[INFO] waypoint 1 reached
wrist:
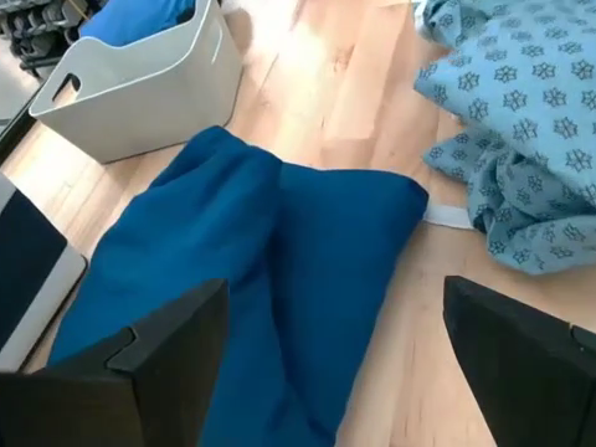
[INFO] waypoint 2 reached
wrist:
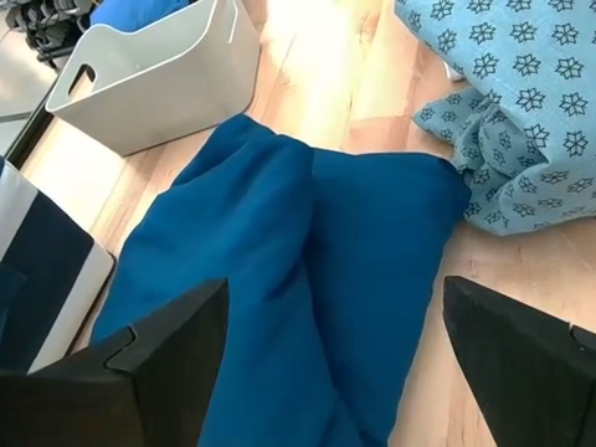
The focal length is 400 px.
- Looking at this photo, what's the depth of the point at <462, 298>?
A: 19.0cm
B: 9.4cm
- B
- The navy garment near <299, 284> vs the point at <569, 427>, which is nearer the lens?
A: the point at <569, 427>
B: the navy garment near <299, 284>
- A
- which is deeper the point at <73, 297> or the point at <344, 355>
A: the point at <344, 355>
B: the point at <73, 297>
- B
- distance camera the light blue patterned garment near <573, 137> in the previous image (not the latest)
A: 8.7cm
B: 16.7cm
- B
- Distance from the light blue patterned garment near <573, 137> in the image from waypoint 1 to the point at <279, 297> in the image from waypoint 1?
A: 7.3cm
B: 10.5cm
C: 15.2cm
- C
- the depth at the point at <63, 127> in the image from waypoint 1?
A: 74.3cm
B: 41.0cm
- B
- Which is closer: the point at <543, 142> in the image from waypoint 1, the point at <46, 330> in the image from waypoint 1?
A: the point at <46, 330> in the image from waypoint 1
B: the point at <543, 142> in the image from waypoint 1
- B
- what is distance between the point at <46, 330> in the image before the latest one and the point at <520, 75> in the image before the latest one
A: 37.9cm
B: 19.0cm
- A
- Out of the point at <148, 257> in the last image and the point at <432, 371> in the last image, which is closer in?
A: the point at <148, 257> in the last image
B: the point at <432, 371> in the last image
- B
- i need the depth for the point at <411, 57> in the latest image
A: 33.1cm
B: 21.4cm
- A
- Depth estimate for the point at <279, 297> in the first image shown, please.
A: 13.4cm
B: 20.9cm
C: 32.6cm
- B
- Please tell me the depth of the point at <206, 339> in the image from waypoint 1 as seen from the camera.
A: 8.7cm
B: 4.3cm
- A
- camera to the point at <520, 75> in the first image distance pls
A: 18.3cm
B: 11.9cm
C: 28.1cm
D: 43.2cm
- A
